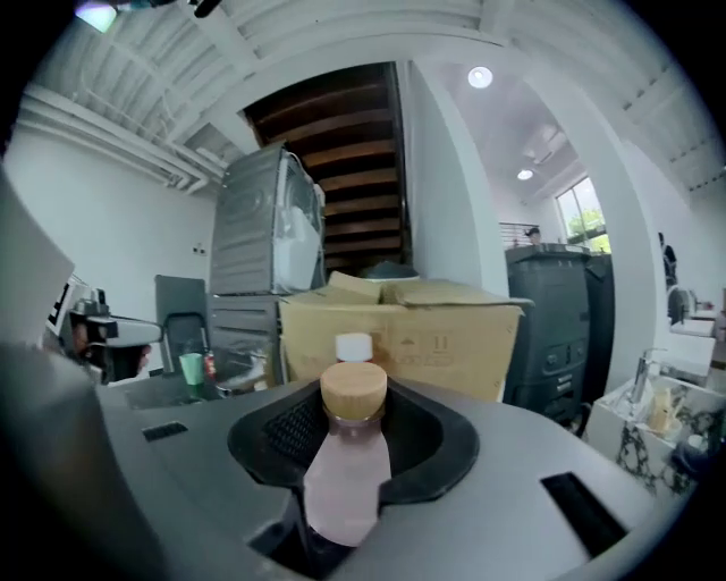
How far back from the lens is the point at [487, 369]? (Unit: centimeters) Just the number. 28.1
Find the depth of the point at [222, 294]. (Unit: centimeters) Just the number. 75.9
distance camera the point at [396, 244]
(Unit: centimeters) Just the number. 210.7
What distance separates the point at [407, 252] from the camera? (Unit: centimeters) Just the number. 219.1
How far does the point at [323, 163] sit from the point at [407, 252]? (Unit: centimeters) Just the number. 143.6
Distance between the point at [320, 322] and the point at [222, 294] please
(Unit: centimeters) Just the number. 76.2
